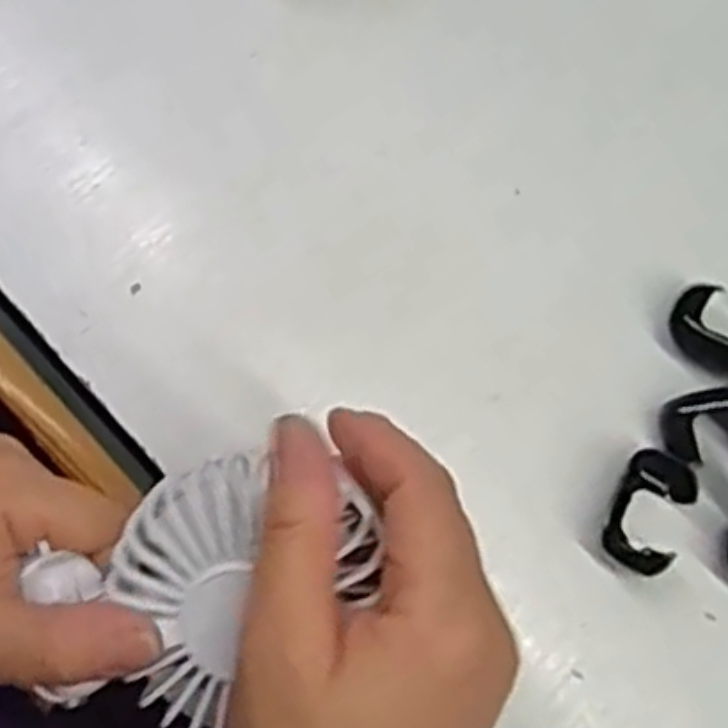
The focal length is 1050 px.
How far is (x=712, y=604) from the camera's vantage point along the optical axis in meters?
0.399

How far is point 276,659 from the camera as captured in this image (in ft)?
0.898

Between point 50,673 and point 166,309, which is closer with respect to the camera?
point 50,673

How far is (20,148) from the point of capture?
1.388 feet

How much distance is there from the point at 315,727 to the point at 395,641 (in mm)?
28

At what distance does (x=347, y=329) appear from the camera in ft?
1.352

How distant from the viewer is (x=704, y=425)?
0.398 meters

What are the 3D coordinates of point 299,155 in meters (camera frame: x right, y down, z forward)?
(-0.027, -0.086, 0.428)

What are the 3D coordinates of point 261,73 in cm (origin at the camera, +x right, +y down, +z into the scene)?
(-4.3, -12.4, 43.6)

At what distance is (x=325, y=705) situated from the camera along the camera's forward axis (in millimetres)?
271

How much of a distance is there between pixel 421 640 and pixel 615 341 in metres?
0.179

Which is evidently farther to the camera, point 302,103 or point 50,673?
point 302,103

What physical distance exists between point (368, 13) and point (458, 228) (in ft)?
0.346

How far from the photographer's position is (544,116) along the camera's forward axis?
439mm

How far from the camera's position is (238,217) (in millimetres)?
421

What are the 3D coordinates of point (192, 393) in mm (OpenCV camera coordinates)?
(-66, 11, 405)

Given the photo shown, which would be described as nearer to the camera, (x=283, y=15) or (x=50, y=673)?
(x=50, y=673)

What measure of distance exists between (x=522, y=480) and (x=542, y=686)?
0.230 ft

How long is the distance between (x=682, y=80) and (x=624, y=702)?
0.799 feet

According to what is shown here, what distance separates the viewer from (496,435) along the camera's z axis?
406 millimetres

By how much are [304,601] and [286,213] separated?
190 millimetres
